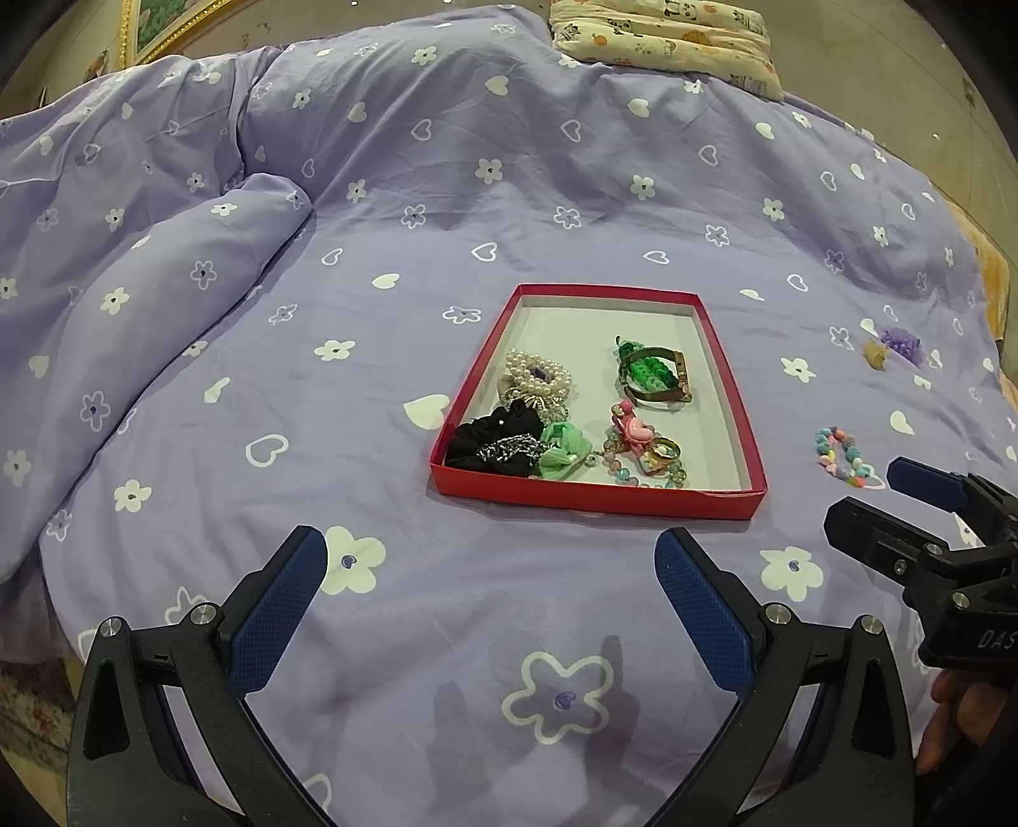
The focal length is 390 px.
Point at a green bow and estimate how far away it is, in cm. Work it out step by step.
Pixel: (567, 440)
Opposite edges: (537, 468), (580, 430)
Size in pixels = √((580 - 537)² + (468 - 430)²) = 57 px
Actual size ≈ 3.9 cm
Distance = focal length · actual size / size in pixels = 390 · 3.9 / 57 = 26.7 cm
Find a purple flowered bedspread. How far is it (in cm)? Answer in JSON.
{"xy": [259, 263], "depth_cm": 52.4}
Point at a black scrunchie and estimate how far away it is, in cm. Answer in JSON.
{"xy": [503, 423], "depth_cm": 27.8}
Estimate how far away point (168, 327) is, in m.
0.37
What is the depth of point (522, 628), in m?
0.14
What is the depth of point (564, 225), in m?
0.52
